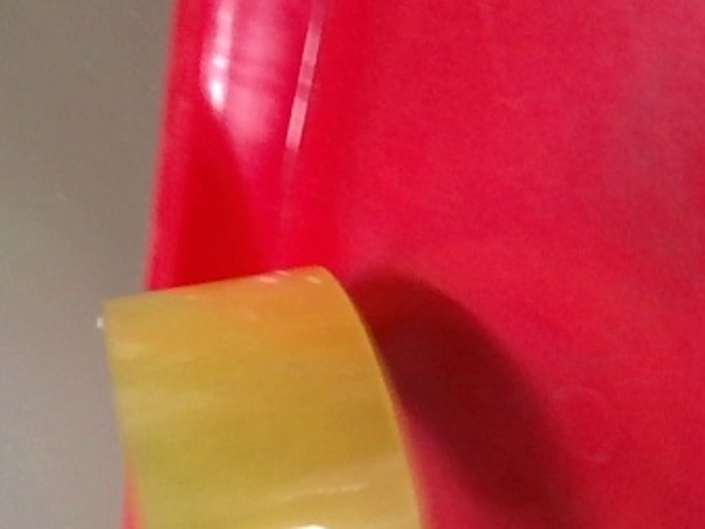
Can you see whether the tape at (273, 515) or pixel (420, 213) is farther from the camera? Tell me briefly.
Pixel (420, 213).
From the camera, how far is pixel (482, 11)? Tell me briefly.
6.8 inches, roughly.
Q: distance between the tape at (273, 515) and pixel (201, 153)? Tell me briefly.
It comes to 4.5 inches.
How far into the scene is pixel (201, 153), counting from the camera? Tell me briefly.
Its depth is about 8.5 inches.
